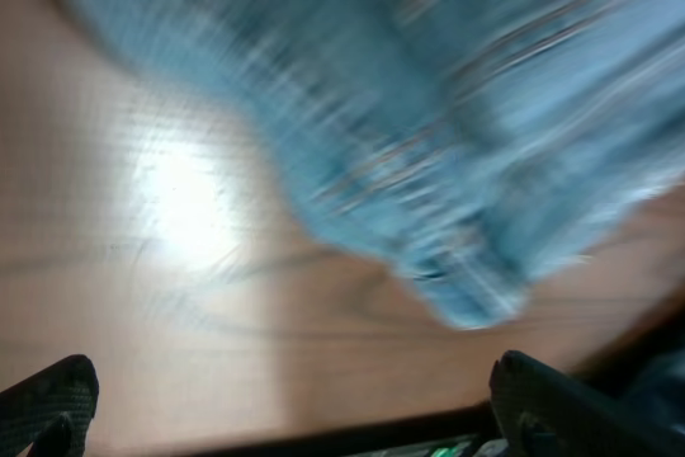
[request] I'd like the distance from the camera to the denim. (Unit: meters)
[reply] 0.171 metres.
[request] Does the denim lie on the left-hand or right-hand side of the gripper?
[reply] Right.
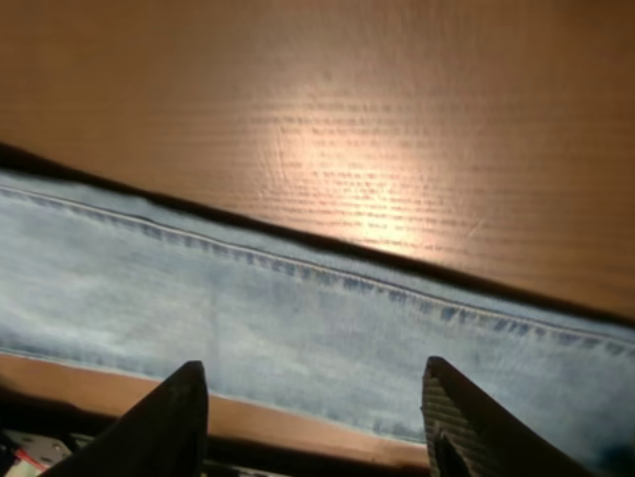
[request] I'd like the distance from the camera to the denim near (58, 272). (Unit: meters)
[reply] 0.284 metres.
[request] Does the denim near (58, 272) lie on the left-hand or right-hand side of the gripper?
[reply] Left.
